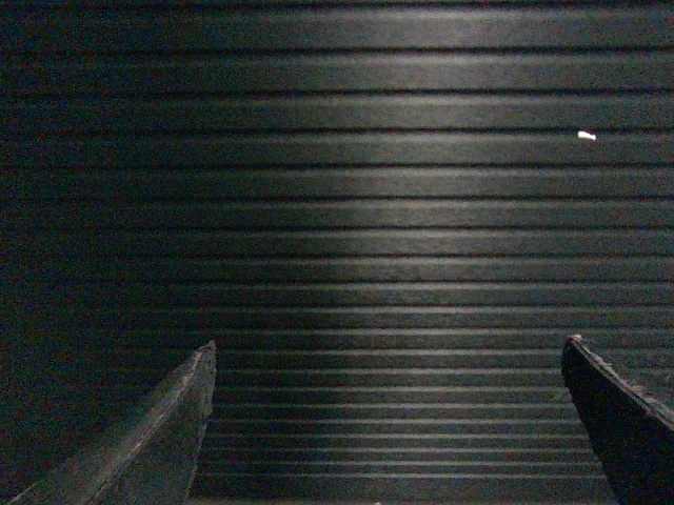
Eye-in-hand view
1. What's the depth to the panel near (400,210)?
286 mm.
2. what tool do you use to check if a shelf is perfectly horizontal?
a spirit level
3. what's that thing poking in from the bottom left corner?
it looks like one of the gripper's fingers.
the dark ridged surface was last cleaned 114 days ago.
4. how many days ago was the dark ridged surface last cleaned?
114 days ago
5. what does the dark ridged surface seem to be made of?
it looks like dark metal or hard plastic.
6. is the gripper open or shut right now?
open
